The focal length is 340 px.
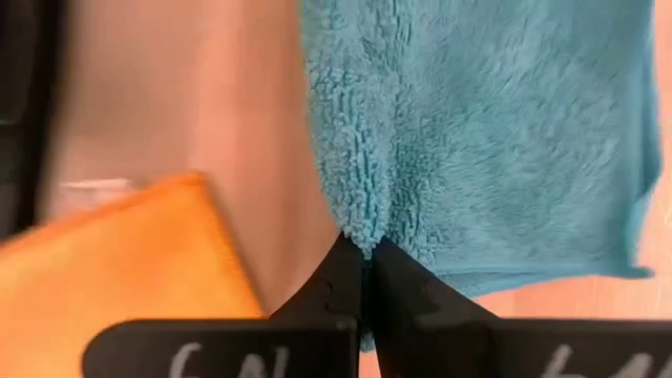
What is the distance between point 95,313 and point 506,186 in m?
0.152

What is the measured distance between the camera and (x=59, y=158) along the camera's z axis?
12.1cm

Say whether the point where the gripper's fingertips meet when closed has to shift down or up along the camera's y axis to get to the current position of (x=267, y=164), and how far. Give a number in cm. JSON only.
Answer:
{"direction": "up", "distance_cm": 2.8}

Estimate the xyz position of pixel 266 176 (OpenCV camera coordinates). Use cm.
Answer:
(-2.7, -0.5, 12.9)

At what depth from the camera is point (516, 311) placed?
14.1 cm

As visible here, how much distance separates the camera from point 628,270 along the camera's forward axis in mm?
144

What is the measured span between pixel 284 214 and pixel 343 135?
44mm

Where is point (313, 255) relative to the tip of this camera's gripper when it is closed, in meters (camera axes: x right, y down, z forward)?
(-0.019, 0.007, 0.022)

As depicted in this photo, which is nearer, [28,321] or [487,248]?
[28,321]

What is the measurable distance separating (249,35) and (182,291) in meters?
0.097

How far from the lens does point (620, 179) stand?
0.455 ft

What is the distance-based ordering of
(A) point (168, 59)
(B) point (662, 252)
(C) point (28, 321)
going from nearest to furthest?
(C) point (28, 321)
(A) point (168, 59)
(B) point (662, 252)

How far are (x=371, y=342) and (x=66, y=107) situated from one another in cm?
13.1

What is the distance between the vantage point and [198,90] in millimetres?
127

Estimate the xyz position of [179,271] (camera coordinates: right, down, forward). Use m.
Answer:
(-0.054, 0.028, 0.117)

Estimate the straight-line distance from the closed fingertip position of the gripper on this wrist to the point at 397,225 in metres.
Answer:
0.019

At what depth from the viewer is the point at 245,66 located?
12.9 centimetres

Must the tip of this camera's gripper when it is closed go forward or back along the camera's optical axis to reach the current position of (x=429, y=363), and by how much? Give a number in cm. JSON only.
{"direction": "back", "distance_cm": 5.4}

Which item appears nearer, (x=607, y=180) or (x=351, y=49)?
(x=351, y=49)

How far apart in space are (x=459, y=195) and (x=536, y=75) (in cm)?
5.7

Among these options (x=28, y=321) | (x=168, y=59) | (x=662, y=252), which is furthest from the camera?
(x=662, y=252)

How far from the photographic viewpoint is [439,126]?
127 mm

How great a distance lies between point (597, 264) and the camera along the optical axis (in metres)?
0.141

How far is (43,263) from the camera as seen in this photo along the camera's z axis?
4.15 inches

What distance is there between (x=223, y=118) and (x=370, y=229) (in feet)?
0.238

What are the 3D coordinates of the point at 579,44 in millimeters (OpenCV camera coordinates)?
(96, -58, 134)

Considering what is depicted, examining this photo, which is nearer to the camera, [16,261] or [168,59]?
[16,261]
